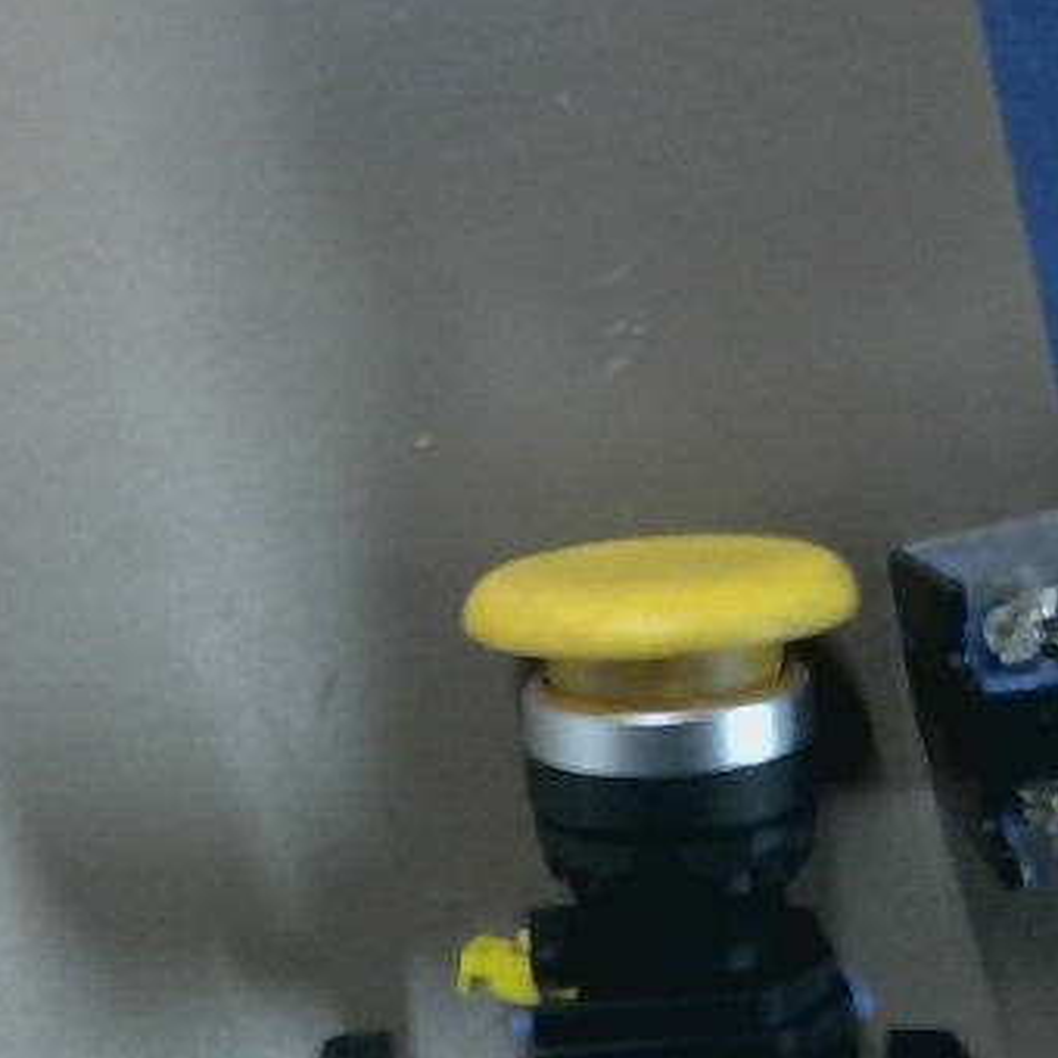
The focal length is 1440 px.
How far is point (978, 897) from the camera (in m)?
0.168
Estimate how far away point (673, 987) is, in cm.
13.4
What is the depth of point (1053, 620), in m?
0.133
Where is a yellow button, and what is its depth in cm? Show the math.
Pixel: (642, 595)
Edge pixels: (463, 609), (858, 586)
Size in the image = sqrt((858 - 463)^2 + (609 - 586)^2) = 396 px
True size: about 3.8 cm
Distance from the camera = focal length * true size / size in the image = 1440 * 3.8 / 396 = 13.8 cm
